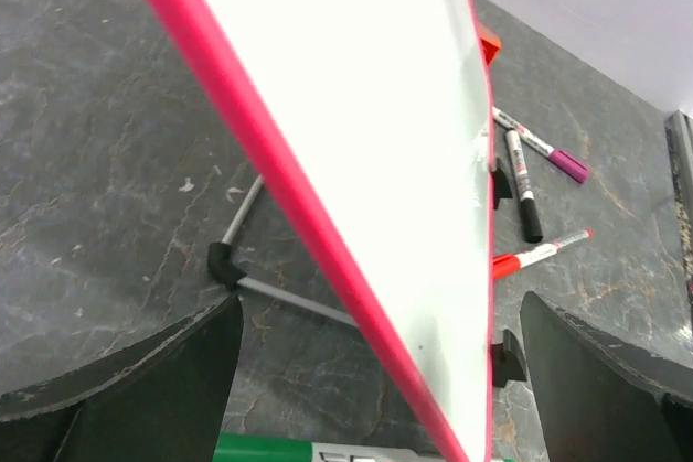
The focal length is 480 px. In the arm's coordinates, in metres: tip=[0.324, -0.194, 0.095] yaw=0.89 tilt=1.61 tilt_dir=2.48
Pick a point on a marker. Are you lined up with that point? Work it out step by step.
Marker: at (248, 455)
Spot straight below the gripper: (381, 304)
Error right in the picture: about -0.025 m
Error up in the picture: about -0.024 m
Picture right, in the arm's axes = (cos(yaw), sin(yaw)) = (cos(0.89), sin(0.89)) = (0.629, 0.777)
Picture up, in the arm's axes = (-sin(yaw), cos(yaw)) = (-0.777, 0.629)
Move = error right * picture right + error up * picture up = -0.025 * (0.629, 0.777) + (-0.024) * (-0.777, 0.629) = (0.003, -0.035) m
New position = tip + move = (0.324, -0.194) + (0.003, -0.035) = (0.327, -0.229) m
Length of the move = sqrt(0.003^2 + (-0.035)^2) = 0.035 m
Lined up (within 0.02 m)? 0.035 >= 0.02, so no
